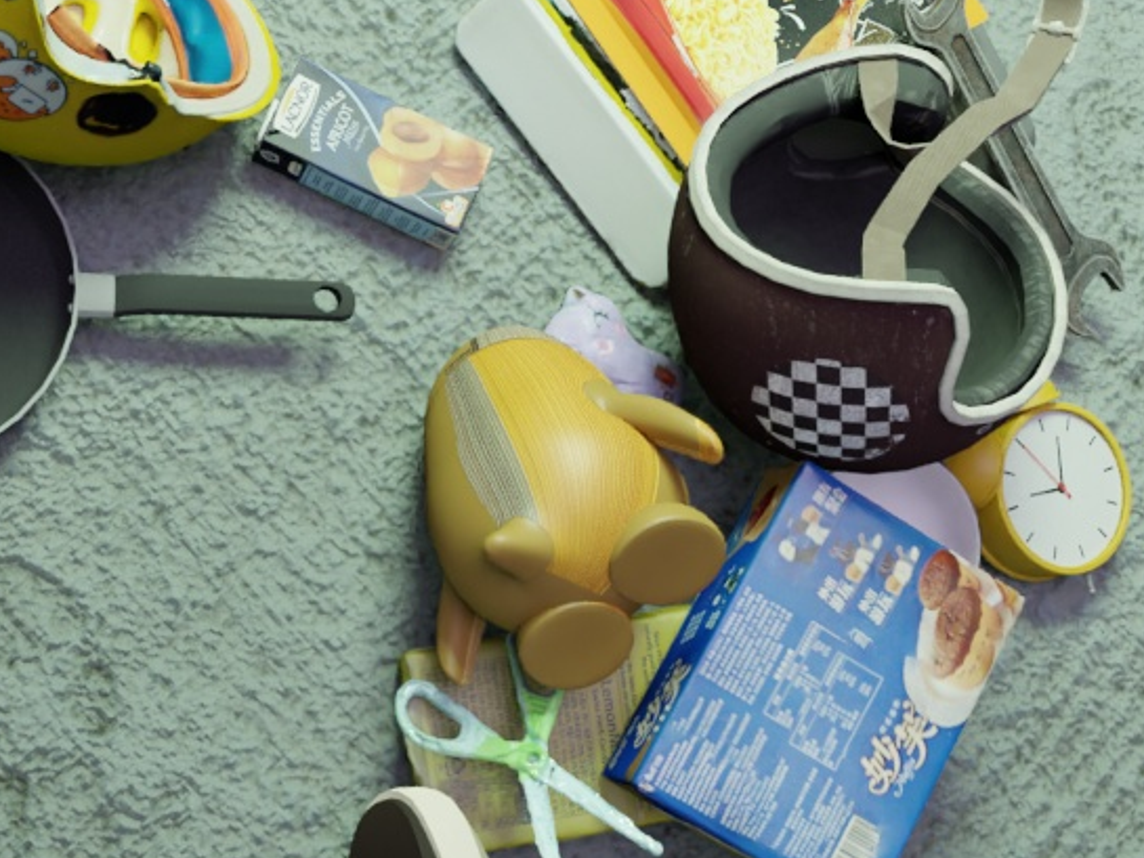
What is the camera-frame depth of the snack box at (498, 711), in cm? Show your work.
Opposite edges: (396, 661), (662, 661)
Real size across the line of sight ≈ 15.1 cm
Apparent size = 662 - 396 = 266 px
Focal length ≈ 1930 px
Distance from the camera = focal length * real size / apparent size = 1930 * 15.1 / 266 = 109.6 cm
